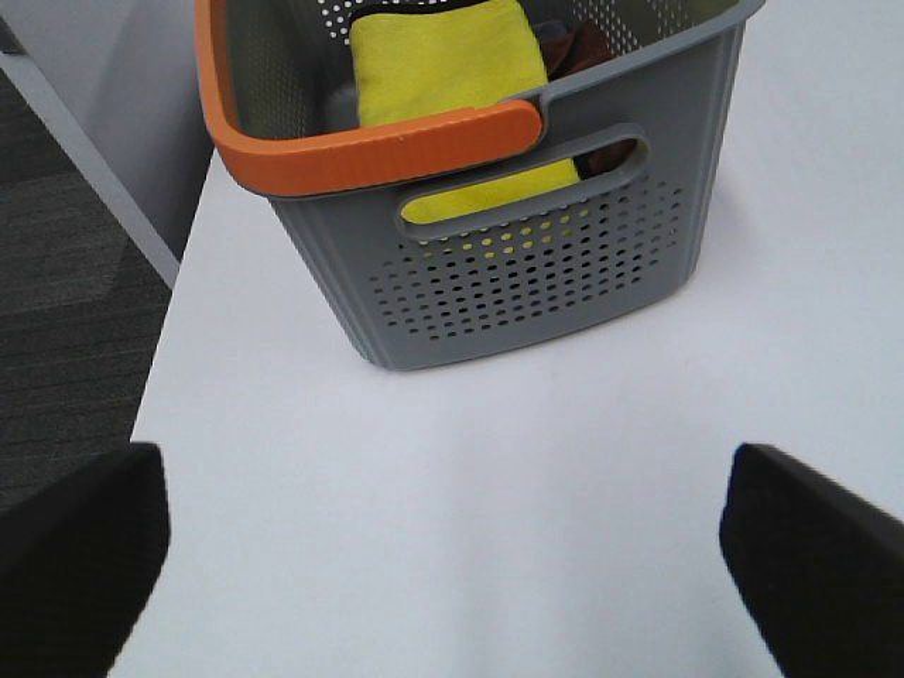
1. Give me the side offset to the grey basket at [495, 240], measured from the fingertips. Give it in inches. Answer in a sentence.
Seen from the wrist camera, the grey basket at [495, 240] is offset from the fingertips by 1.0 inches right.
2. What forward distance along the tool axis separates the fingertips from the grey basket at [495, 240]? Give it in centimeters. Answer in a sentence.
In the gripper's forward direction, the gap from the tips to the grey basket at [495, 240] measures 23.8 centimeters.
